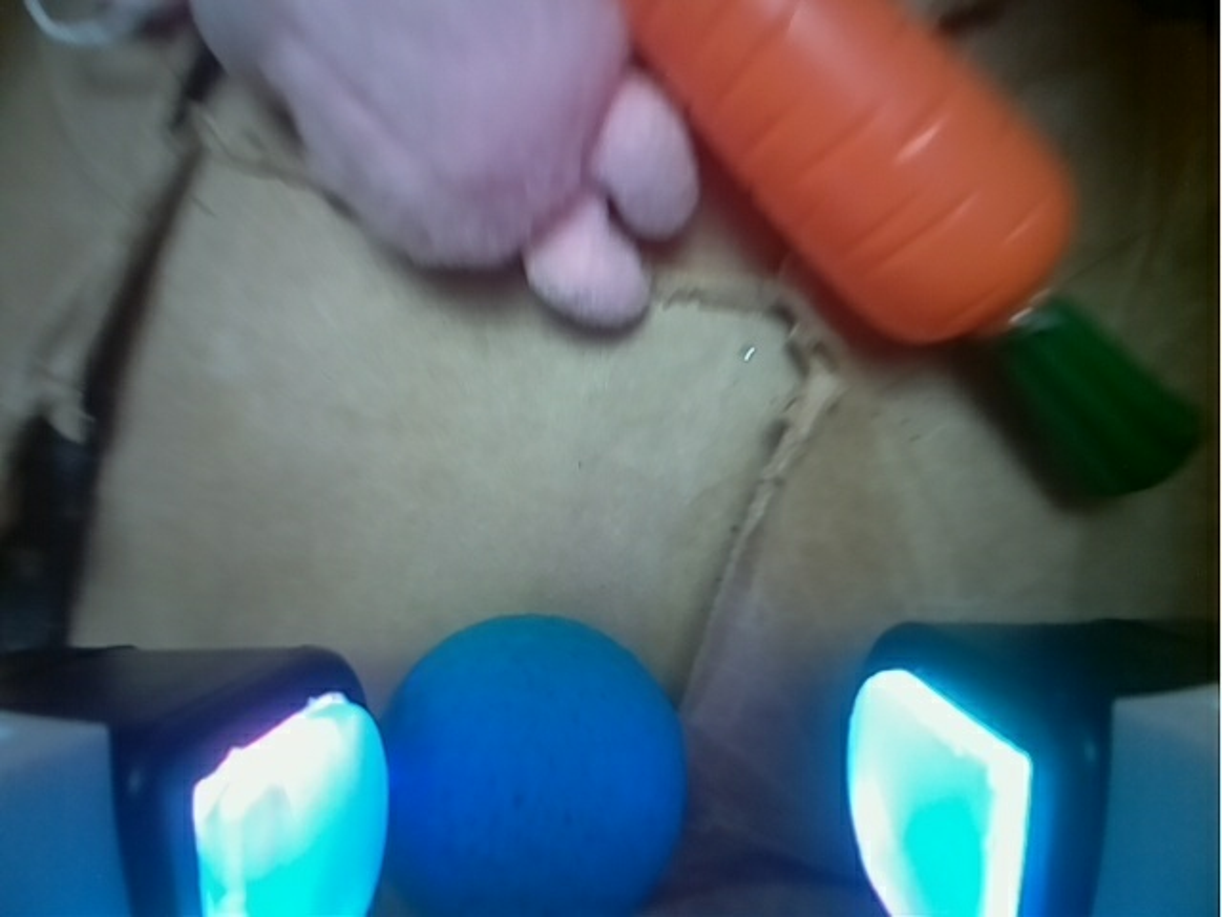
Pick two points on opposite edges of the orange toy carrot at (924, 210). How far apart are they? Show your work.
Actual size ≈ 2.9 cm
Opposite edges: (838, 294), (1020, 117)
Size in the image = √((1020 - 838)² + (294 - 117)²) = 254 px
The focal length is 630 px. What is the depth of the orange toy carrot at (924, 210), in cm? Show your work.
Depth = focal length × actual size / size in the image = 630 × 2.9 / 254 = 7.2 cm
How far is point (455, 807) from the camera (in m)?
0.07
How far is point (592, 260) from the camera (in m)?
0.09
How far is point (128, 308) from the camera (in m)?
0.10
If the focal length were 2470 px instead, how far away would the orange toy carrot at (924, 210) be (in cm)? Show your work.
Depth = focal length × actual size / size in the image = 2470 × 2.9 / 254 = 28.2 cm
